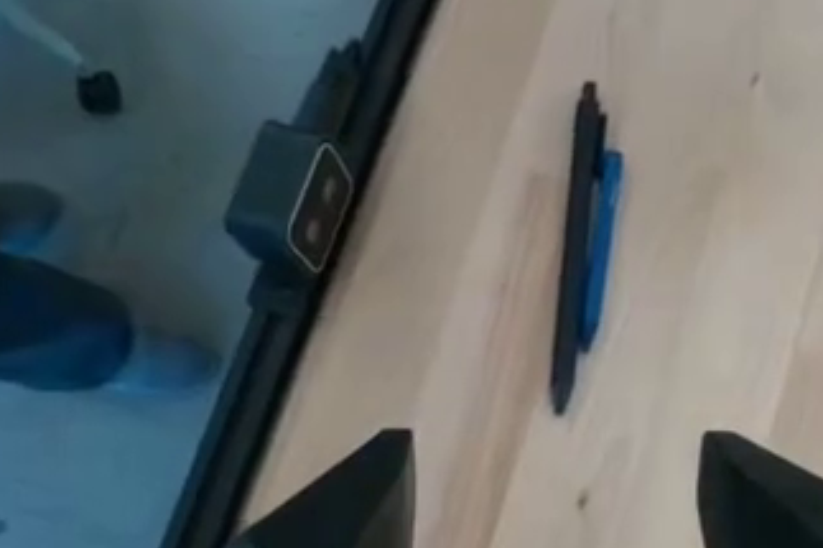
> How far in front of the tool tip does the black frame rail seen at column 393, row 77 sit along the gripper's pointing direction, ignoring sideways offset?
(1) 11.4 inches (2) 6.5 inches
(1) 11.4 inches
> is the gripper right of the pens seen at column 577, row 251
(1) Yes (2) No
(2) No
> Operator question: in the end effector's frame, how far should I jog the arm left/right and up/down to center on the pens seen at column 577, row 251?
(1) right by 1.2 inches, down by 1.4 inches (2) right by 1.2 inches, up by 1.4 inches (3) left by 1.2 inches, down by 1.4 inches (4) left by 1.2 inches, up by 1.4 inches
(1) right by 1.2 inches, down by 1.4 inches
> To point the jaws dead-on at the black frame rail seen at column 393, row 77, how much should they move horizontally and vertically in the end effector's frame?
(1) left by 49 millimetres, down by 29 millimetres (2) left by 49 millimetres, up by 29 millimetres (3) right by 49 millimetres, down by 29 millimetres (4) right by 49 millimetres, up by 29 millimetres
(2) left by 49 millimetres, up by 29 millimetres
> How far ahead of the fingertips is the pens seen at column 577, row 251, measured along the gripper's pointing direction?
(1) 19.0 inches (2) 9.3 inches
(2) 9.3 inches
